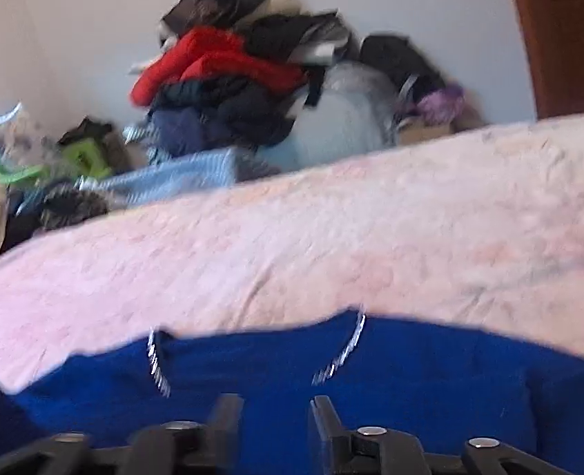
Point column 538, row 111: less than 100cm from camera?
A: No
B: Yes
A
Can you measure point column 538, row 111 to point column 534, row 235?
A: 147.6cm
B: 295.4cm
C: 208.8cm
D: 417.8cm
C
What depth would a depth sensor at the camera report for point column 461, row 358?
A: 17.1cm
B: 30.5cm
B
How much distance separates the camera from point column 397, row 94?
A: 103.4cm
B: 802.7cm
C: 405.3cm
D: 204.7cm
D
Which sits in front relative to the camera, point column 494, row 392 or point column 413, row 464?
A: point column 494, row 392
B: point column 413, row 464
B
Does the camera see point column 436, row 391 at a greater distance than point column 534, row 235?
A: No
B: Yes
A
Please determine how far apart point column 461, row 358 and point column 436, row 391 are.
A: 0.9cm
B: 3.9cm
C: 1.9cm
B
